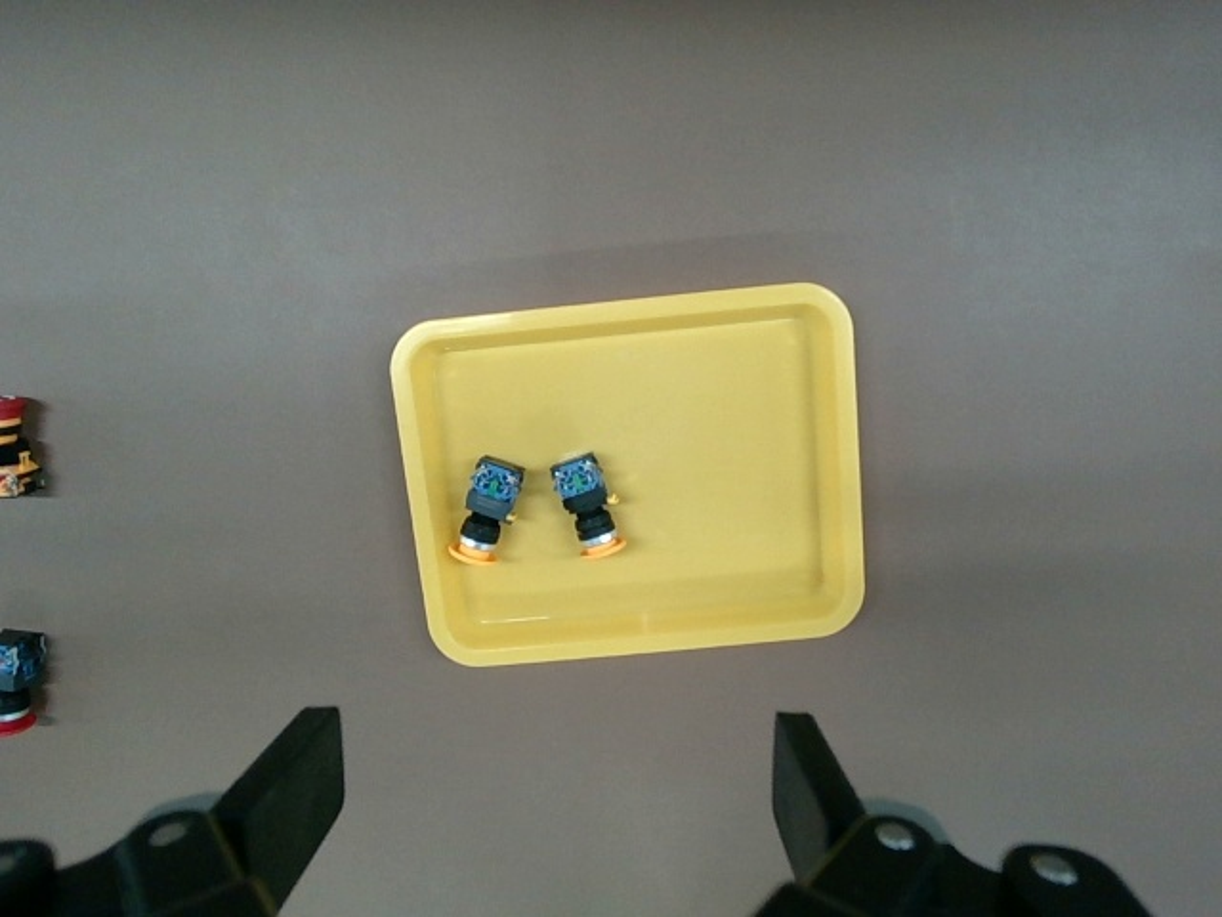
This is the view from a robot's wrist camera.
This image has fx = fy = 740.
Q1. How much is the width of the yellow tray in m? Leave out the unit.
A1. 0.336

